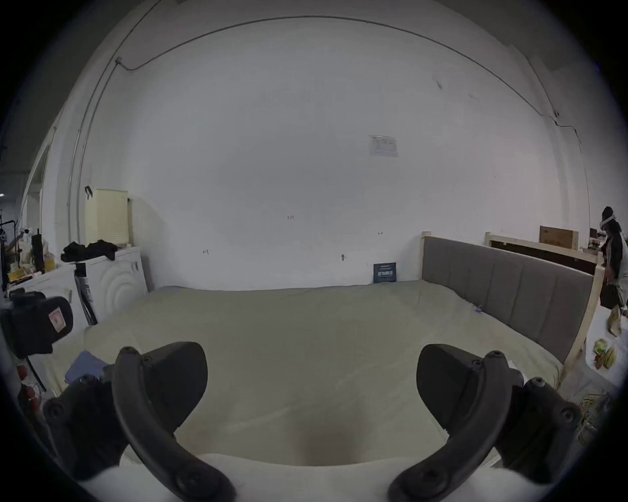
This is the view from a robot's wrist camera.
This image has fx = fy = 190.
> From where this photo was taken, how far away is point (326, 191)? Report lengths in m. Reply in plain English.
In camera coordinates, point (326, 191) has a depth of 1.212 metres.
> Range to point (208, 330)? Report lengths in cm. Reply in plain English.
In this image, the depth of point (208, 330) is roughly 67.6 centimetres.
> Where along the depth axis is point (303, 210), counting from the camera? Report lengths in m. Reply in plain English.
The distance from the camera to point (303, 210) is 1.224 metres.
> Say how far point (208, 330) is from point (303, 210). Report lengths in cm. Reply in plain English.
The straight-line distance between point (208, 330) and point (303, 210) is 89.5 centimetres.
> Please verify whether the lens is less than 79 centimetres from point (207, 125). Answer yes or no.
no
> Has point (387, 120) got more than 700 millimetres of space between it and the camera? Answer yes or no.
yes
